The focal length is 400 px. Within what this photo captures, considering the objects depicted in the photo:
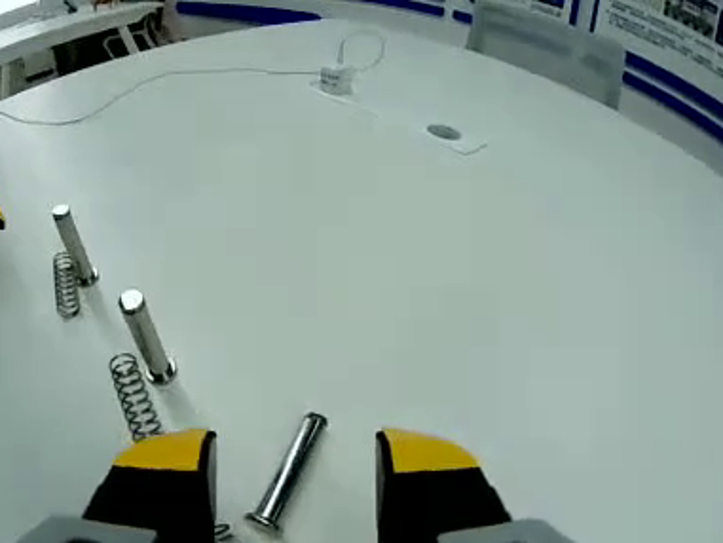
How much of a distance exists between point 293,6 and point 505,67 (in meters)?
2.395

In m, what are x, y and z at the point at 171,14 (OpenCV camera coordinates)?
(-1.173, -1.675, 1.990)

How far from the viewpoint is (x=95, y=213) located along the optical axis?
26.8 cm

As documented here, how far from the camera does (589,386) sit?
0.209 m

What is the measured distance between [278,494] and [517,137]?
477mm

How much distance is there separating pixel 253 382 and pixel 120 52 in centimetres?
241.5

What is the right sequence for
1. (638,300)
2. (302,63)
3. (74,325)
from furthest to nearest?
(302,63), (638,300), (74,325)

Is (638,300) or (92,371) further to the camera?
(638,300)

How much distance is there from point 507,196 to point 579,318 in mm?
145

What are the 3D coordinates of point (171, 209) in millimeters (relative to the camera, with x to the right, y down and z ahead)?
(-145, -47, 282)

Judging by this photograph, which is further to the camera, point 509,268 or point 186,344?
point 509,268

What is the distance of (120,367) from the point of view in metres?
0.179

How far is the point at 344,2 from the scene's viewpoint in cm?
222.3

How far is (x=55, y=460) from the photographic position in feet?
0.438

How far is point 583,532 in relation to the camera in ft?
0.471

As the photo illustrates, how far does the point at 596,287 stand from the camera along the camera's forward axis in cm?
27.6

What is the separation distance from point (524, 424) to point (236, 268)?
19.4cm

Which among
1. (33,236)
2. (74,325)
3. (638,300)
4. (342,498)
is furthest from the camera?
(638,300)

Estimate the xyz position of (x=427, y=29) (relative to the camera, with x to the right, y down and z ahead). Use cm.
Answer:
(43.5, -138.1, 200.5)

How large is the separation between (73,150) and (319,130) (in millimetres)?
278

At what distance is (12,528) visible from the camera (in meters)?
0.100

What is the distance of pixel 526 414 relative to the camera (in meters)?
0.193
